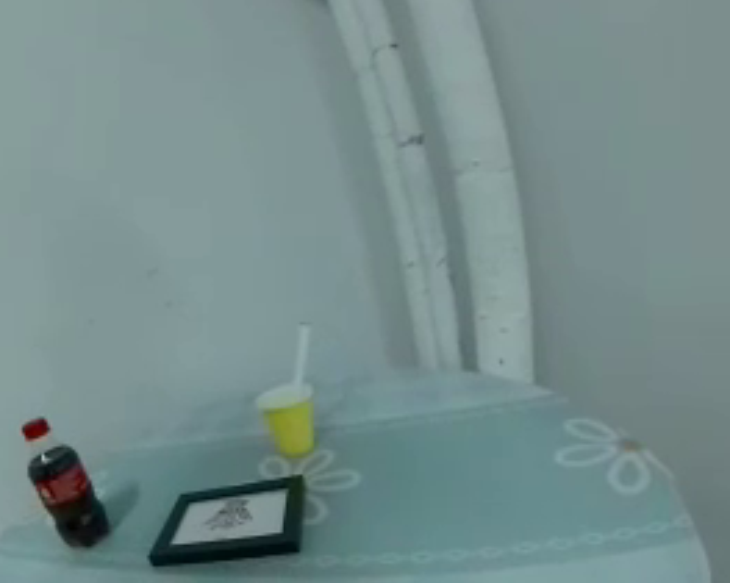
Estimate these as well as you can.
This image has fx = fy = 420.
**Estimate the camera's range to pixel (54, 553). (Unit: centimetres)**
33.0 centimeters

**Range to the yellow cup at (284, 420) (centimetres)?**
48.8 centimeters

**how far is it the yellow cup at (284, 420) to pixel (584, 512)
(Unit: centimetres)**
33.5 centimeters

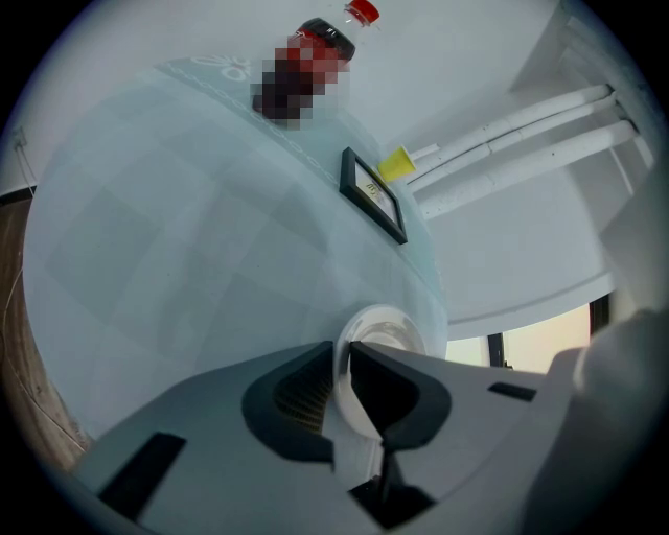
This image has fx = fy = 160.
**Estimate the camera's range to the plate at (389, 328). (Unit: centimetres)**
15.3 centimeters

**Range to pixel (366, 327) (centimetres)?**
13.5 centimeters

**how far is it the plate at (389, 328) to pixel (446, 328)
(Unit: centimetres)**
36.3 centimeters

